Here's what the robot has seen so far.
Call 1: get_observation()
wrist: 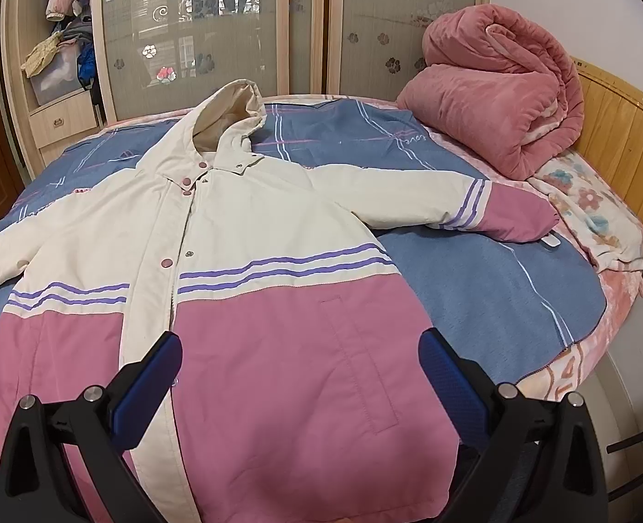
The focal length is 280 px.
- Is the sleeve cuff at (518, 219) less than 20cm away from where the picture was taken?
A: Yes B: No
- B
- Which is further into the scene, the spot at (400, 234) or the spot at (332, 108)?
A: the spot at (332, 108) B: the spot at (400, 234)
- A
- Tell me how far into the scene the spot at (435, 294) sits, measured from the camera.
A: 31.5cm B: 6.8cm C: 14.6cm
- A
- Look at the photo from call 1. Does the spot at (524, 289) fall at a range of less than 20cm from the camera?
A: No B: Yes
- A
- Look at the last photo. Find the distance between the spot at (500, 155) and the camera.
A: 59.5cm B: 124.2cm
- A
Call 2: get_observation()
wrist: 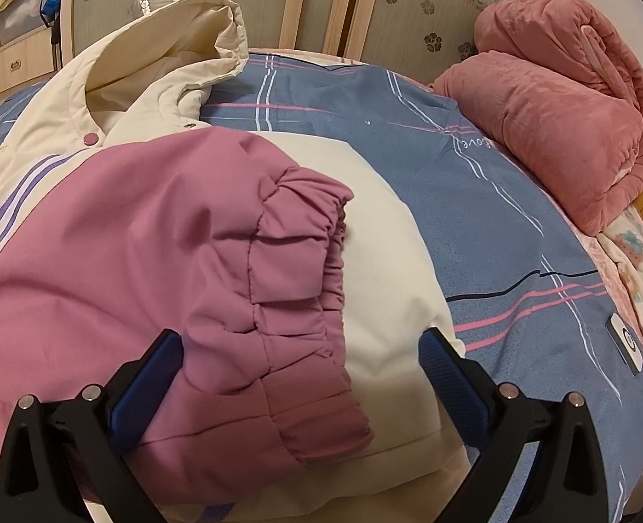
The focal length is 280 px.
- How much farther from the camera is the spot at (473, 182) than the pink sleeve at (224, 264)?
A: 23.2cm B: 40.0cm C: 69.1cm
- A
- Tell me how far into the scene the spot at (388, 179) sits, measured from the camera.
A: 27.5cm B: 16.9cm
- A
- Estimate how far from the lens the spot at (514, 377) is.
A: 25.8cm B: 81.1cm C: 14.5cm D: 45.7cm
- C
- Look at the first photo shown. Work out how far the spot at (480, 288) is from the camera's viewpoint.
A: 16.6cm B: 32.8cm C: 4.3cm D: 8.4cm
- B
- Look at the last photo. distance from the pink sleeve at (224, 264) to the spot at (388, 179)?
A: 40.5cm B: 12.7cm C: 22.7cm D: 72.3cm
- C
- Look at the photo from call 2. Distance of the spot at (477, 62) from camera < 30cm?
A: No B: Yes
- A
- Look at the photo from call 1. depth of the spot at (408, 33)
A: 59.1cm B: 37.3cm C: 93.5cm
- C
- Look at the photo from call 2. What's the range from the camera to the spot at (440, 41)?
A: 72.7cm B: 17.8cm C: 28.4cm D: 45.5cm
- A
